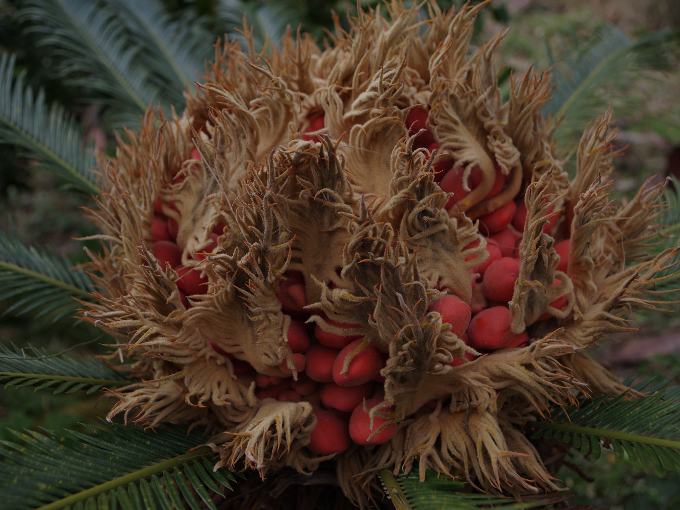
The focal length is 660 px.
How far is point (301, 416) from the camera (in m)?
0.38
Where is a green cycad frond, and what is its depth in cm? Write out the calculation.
Pixel: (598, 73)
Endpoints: (544, 114), (669, 30)
Span in pixels = √((669 − 544)² + (114 − 30)²) = 151 px
True span ≈ 14.0 cm
Distance = focal length × true span / span in pixels = 660 × 14.0 / 151 = 61.2 cm
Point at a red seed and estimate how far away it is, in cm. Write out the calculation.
Pixel: (345, 395)
Endpoints: (321, 398), (373, 392)
Span in pixels = √((373 − 321)² + (398 − 392)²) = 52 px
True span ≈ 3.1 cm
Distance = focal length × true span / span in pixels = 660 × 3.1 / 52 = 39.3 cm
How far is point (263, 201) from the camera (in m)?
0.36
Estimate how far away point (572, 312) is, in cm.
39.8
